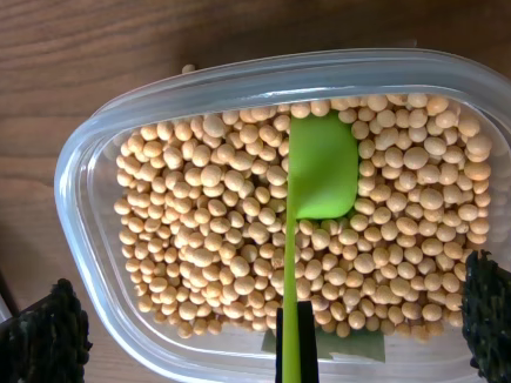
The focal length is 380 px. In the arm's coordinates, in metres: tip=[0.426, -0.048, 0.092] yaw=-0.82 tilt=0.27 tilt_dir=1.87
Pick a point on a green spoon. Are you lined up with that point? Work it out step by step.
Green spoon: at (322, 193)
Spot straight below the gripper: (293, 222)
Offset right in the image ≈ 0.010 m
Offset up in the image ≈ 0.014 m
Image right, in the arm's axes = (cos(yaw), sin(yaw)) = (cos(-0.82), sin(-0.82)) = (0.682, -0.731)
Image up, in the arm's axes = (-sin(yaw), cos(yaw)) = (0.731, 0.682)
Move = offset right · image right + offset up · image up = 0.010 · (0.682, -0.731) + 0.014 · (0.731, 0.682) = (0.017, 0.002) m
Target = tip + move = (0.426, -0.048) + (0.017, 0.002) = (0.443, -0.046) m
Distance to move = √(0.017² + 0.002²) = 0.017 m
Lined up (within 0.02 m)? 0.017 < 0.02, so yes
